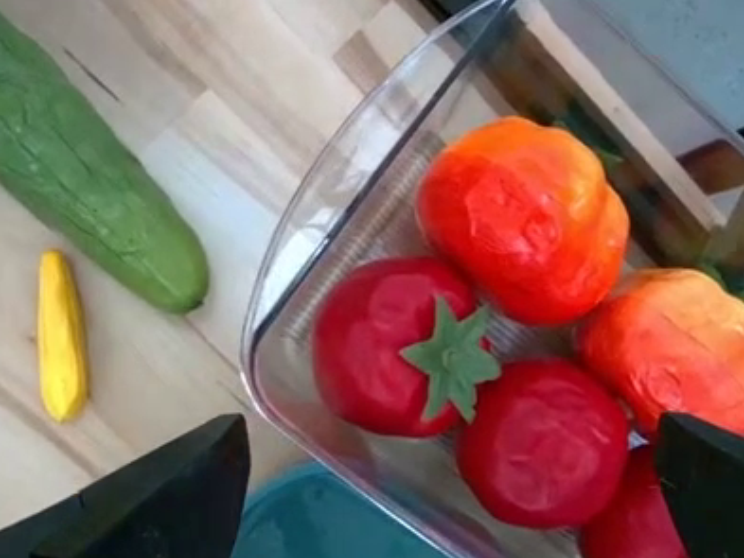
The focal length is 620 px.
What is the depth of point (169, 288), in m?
0.226
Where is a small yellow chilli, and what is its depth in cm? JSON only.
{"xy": [61, 331], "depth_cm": 23.7}
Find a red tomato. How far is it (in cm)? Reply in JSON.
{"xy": [542, 447], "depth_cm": 22.6}
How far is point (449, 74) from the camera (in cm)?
17.6
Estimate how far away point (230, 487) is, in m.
0.097
